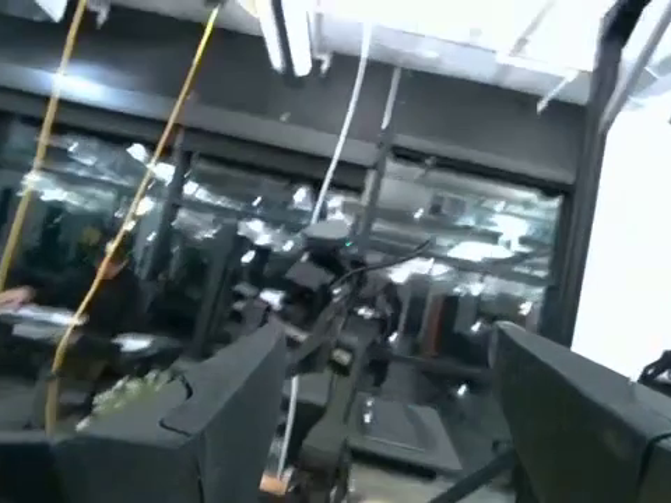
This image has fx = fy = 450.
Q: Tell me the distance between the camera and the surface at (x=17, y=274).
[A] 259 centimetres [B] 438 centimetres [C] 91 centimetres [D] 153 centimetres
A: [A]
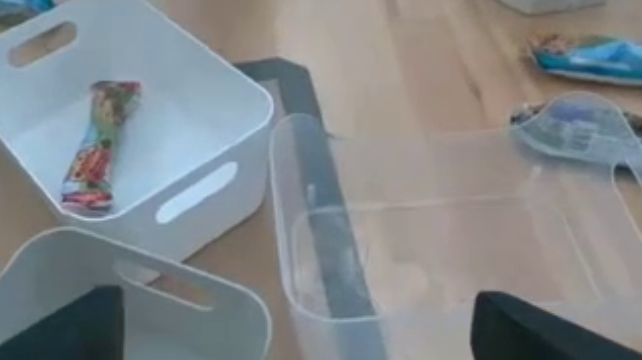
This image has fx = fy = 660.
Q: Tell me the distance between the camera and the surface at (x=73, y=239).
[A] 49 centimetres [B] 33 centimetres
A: [B]
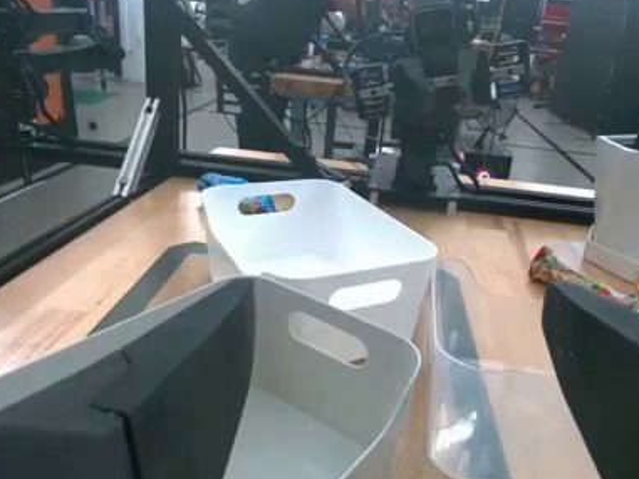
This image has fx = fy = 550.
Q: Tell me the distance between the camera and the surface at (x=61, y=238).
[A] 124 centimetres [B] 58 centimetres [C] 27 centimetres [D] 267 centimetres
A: [B]
